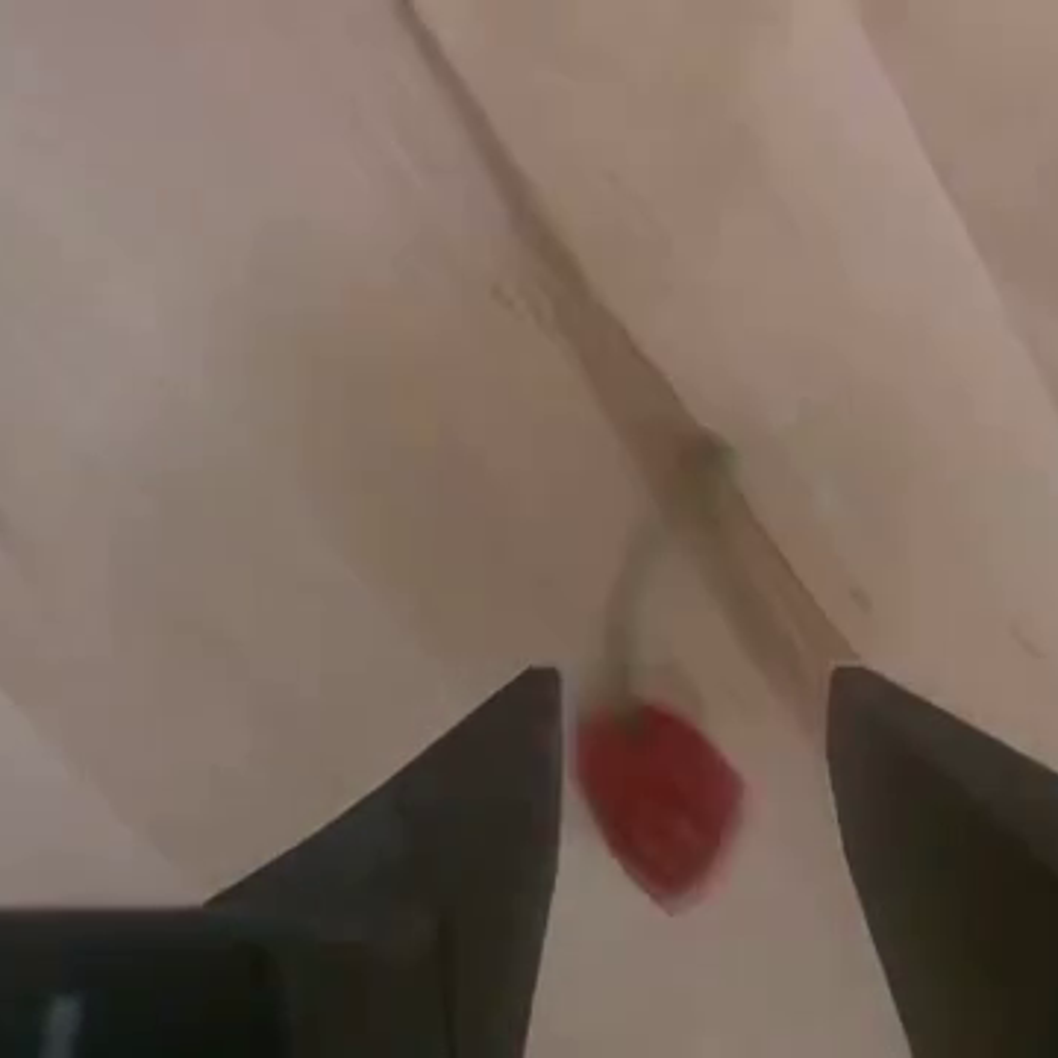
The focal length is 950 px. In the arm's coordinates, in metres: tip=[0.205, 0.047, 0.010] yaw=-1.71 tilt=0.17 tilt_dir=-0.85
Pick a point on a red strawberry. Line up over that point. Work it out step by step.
Red strawberry: pixel (662, 783)
Going straight down, the gripper lands at: (668, 616)
Gap right in the picture ≈ -0.002 m
Gap up in the picture ≈ -0.021 m
Picture right, in the arm's axes = (cos(yaw), sin(yaw)) = (cos(-1.71), sin(-1.71)) = (-0.139, -0.990)
Picture up, in the arm's axes = (-sin(yaw), cos(yaw)) = (0.990, -0.139)
Move = gap right · picture right + gap up · picture up = -0.002 · (-0.139, -0.990) + (-0.021) · (0.990, -0.139) = (-0.021, 0.005) m
New position = tip + move = (0.205, 0.047) + (-0.021, 0.005) = (0.184, 0.052) m
Distance to move = √((-0.021)² + 0.005²) = 0.022 m
Lined up before the move (within 0.02 m)? 0.022 ≥ 0.02, so no
